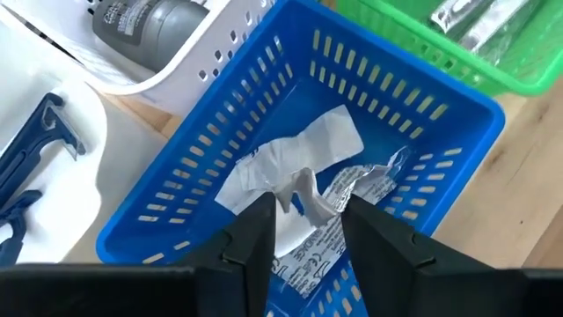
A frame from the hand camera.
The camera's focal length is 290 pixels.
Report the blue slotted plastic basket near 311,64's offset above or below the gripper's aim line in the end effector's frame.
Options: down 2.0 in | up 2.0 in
up 2.0 in

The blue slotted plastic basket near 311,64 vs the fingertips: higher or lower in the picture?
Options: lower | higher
higher

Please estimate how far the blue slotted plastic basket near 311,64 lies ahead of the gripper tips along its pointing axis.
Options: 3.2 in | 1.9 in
3.2 in

